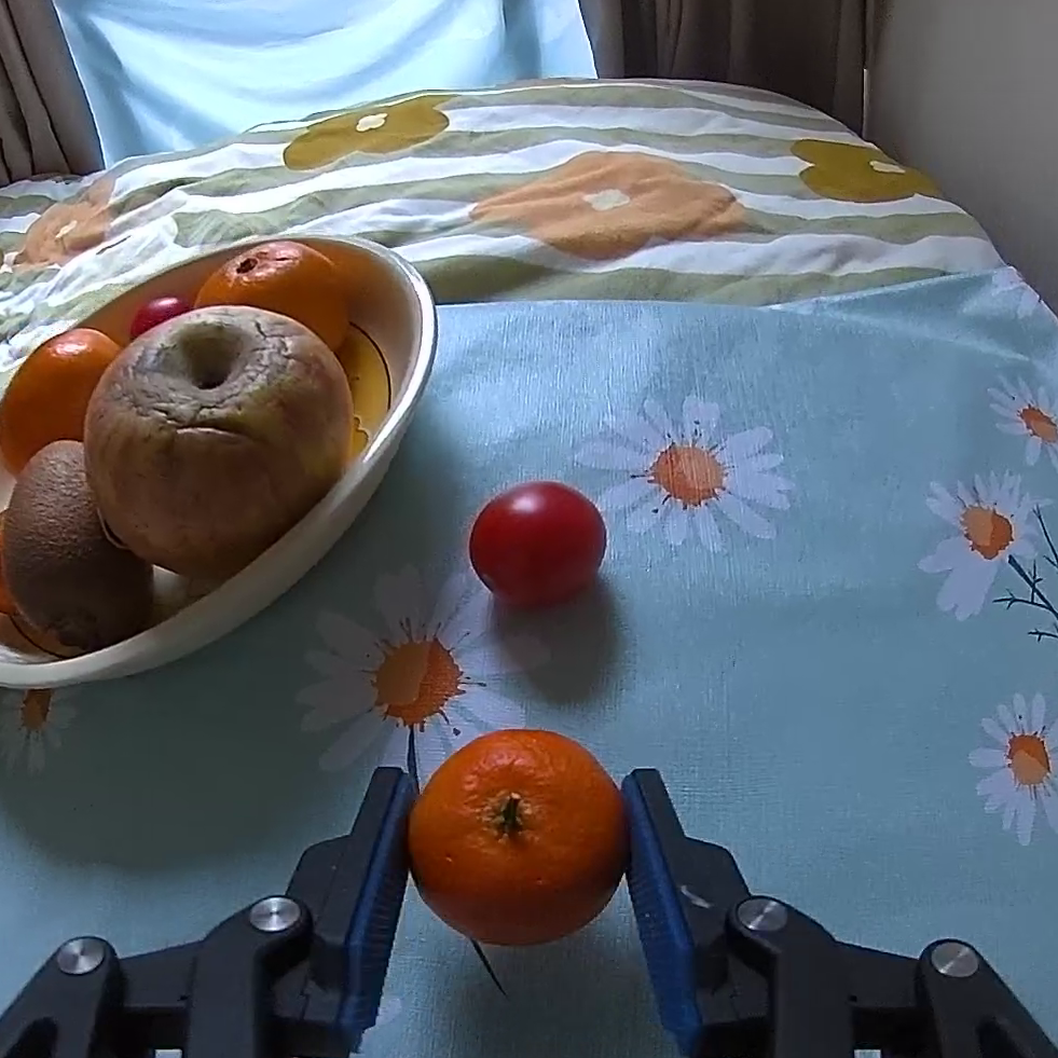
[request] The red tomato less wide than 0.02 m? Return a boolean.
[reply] false
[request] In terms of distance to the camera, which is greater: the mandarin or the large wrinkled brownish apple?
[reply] large wrinkled brownish apple
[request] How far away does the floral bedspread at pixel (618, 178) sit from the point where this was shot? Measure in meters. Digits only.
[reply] 0.623
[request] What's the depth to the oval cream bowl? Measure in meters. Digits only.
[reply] 0.164
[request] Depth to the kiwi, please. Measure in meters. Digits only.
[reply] 0.143
